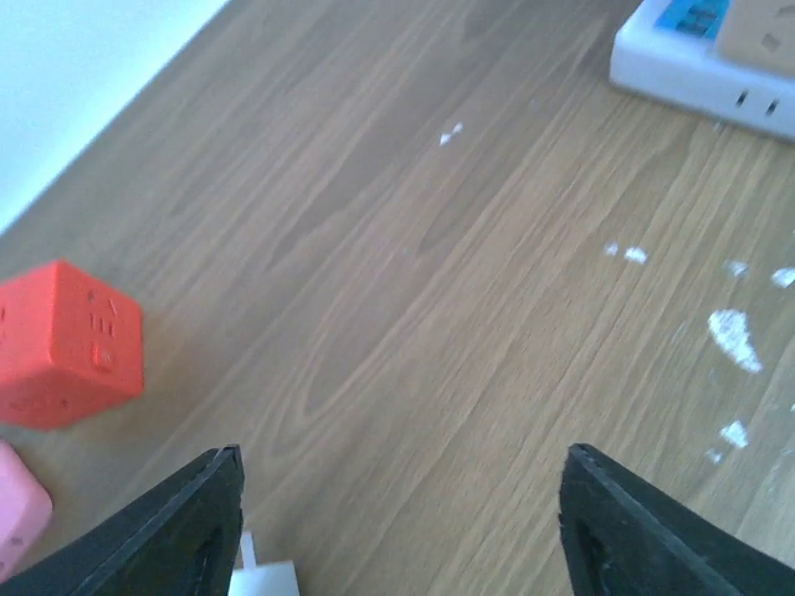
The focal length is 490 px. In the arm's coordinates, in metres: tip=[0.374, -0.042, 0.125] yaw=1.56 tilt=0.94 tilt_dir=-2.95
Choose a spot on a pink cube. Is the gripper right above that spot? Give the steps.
Pink cube: pixel (19, 509)
Where the gripper would land: (475, 513)
Offset right in the picture ≈ -0.217 m
Offset up in the picture ≈ 0.006 m
Picture right, in the arm's axes = (cos(yaw), sin(yaw)) = (cos(1.56), sin(1.56)) = (0.011, 1.000)
Picture up, in the arm's axes = (-sin(yaw), cos(yaw)) = (-1.000, 0.011)
Move = offset right × picture right + offset up × picture up = -0.217 × (0.011, 1.000) + 0.006 × (-1.000, 0.011) = (-0.008, -0.217) m
Target = tip + move = (0.374, -0.042) + (-0.008, -0.217) = (0.366, -0.259) m
Distance to move = √((-0.008)² + (-0.217)²) = 0.217 m
Lined up (within 0.02 m)? 0.217 ≥ 0.02, so no
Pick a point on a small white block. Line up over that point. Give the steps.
Small white block: pixel (267, 576)
Where the gripper would land: (475, 513)
Offset right in the picture ≈ -0.084 m
Offset up in the picture ≈ -0.022 m
Picture right, in the arm's axes = (cos(yaw), sin(yaw)) = (cos(1.56), sin(1.56)) = (0.011, 1.000)
Picture up, in the arm's axes = (-sin(yaw), cos(yaw)) = (-1.000, 0.011)
Move = offset right × picture right + offset up × picture up = -0.084 × (0.011, 1.000) + (-0.022) × (-1.000, 0.011) = (0.021, -0.084) m
Target = tip + move = (0.374, -0.042) + (0.021, -0.084) = (0.395, -0.126) m
Distance to move = √(0.021² + (-0.084)²) = 0.087 m
Already lined up (within 0.02 m)? 0.087 ≥ 0.02, so no
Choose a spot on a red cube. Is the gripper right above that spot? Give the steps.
Red cube: pixel (62, 343)
Where the gripper would land: (475, 513)
Offset right in the picture ≈ -0.174 m
Offset up in the picture ≈ 0.072 m
Picture right, in the arm's axes = (cos(yaw), sin(yaw)) = (cos(1.56), sin(1.56)) = (0.011, 1.000)
Picture up, in the arm's axes = (-sin(yaw), cos(yaw)) = (-1.000, 0.011)
Move = offset right × picture right + offset up × picture up = -0.174 × (0.011, 1.000) + 0.072 × (-1.000, 0.011) = (-0.074, -0.173) m
Target = tip + move = (0.374, -0.042) + (-0.074, -0.173) = (0.300, -0.215) m
Distance to move = √((-0.074)² + (-0.173)²) = 0.188 m
Lined up (within 0.02 m)? 0.188 ≥ 0.02, so no
